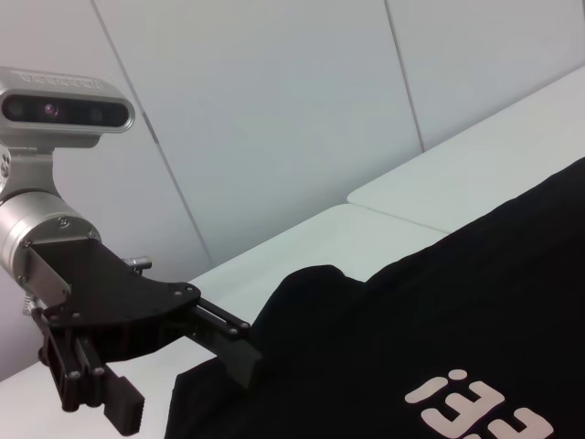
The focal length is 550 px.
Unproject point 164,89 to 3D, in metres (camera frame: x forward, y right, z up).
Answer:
(0.754, -0.181, 0.179)

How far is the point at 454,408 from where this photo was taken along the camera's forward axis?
39.9cm

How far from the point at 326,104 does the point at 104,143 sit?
1.072 feet

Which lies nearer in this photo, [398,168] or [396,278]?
[396,278]

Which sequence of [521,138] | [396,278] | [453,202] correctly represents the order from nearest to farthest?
[396,278] < [453,202] < [521,138]

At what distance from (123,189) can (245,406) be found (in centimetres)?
41.4

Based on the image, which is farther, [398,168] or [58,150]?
[398,168]

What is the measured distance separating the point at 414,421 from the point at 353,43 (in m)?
0.597

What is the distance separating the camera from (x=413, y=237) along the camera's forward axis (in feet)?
2.150

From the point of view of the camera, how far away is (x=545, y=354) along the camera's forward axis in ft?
1.360

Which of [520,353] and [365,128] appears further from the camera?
[365,128]

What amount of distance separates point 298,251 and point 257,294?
9.7 cm

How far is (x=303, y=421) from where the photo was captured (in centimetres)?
43.1

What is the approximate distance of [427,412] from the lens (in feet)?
1.321

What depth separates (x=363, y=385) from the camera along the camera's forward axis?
44.6 cm

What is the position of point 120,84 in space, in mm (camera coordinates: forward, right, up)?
(731, -233, 179)

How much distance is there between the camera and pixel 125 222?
787mm

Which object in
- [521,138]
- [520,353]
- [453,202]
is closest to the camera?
[520,353]

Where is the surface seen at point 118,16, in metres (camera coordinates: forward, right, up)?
(0.706, -0.227, 0.259)

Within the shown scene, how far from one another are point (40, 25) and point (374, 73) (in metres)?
0.467

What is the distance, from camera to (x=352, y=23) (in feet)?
2.707

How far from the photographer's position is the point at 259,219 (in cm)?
85.6

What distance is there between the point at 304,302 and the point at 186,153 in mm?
321
